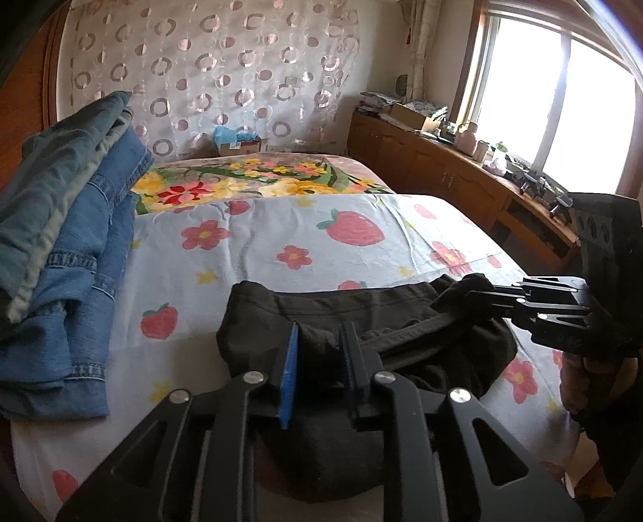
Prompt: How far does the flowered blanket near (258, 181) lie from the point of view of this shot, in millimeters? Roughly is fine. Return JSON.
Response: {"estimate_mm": 987}

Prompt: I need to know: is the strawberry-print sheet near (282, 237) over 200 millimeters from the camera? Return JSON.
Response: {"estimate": true}

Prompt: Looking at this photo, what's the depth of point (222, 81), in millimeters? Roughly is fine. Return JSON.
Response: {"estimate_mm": 1290}

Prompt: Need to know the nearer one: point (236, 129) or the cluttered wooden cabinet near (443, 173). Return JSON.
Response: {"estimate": "cluttered wooden cabinet near (443, 173)"}

